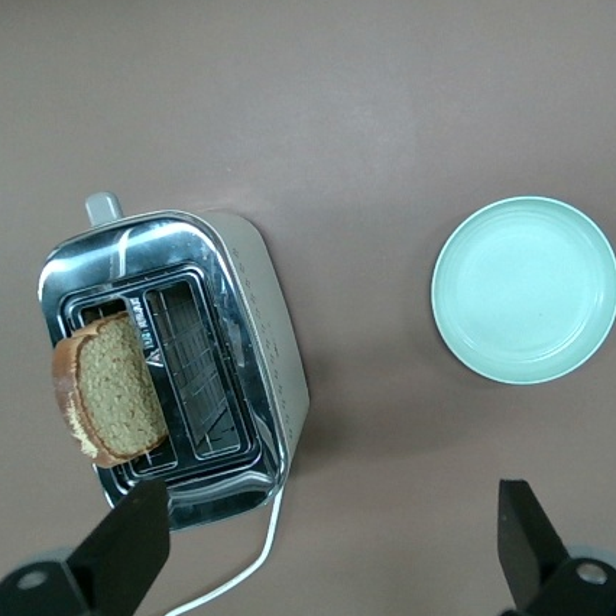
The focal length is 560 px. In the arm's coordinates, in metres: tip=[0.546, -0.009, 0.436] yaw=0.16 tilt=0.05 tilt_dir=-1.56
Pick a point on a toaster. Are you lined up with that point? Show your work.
Toaster: pixel (272, 346)
Where the gripper would land: (364, 282)
Offset right in the image ≈ -0.077 m
Offset up in the image ≈ -0.035 m
Image right, in the arm's axes = (cos(yaw), sin(yaw)) = (cos(0.16), sin(0.16)) = (0.987, 0.159)
Image up, in the arm's axes = (-sin(yaw), cos(yaw)) = (-0.159, 0.987)
Move = offset right · image right + offset up · image up = -0.077 · (0.987, 0.159) + (-0.035) · (-0.159, 0.987) = (-0.070, -0.047) m
Target = tip + move = (0.546, -0.009) + (-0.070, -0.047) = (0.476, -0.056) m
Length of the move = √((-0.070)² + (-0.047)²) = 0.084 m
Lined up (within 0.02 m)? 0.084 ≥ 0.02, so no
